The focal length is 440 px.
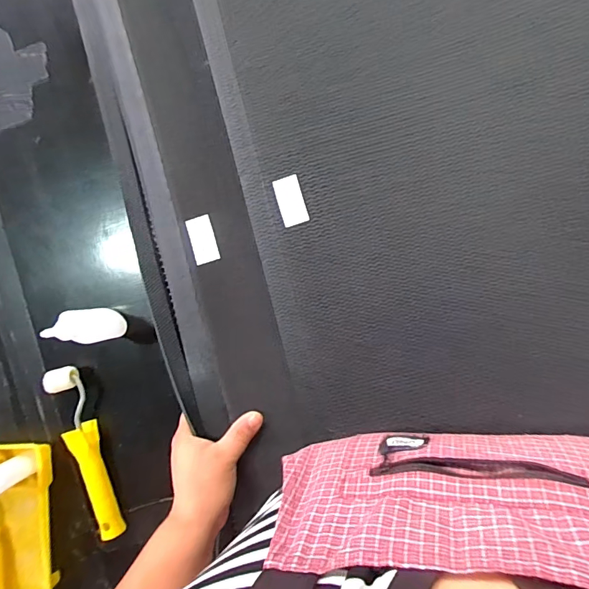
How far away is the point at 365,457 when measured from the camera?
0.340 metres

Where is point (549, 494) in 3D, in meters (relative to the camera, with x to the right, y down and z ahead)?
(0.155, 0.122, 0.266)

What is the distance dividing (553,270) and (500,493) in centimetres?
25.1

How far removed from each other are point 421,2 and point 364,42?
6.8cm

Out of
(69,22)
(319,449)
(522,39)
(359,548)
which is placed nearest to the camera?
(359,548)

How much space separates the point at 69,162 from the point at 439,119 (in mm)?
421

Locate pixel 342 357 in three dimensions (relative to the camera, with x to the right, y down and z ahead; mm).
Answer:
(51, 66, 459)

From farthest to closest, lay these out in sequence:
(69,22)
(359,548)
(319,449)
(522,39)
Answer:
(69,22) → (522,39) → (319,449) → (359,548)

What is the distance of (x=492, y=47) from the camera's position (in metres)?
0.438

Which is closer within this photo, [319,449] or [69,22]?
[319,449]

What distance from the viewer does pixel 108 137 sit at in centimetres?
50.1

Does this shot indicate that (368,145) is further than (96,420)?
No

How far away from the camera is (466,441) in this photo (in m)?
0.336

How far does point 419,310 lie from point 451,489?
0.199 meters

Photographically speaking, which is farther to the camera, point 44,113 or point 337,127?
point 44,113

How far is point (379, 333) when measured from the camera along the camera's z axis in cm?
45.4

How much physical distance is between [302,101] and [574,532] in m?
0.426

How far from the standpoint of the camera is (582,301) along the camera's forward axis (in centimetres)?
42.8

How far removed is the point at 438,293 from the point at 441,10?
0.946 ft

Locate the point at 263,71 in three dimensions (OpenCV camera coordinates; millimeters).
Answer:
(-33, -237, 464)

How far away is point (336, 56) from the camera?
458 mm

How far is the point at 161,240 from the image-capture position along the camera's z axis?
1.605 ft

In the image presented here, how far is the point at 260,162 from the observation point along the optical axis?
1.505 feet
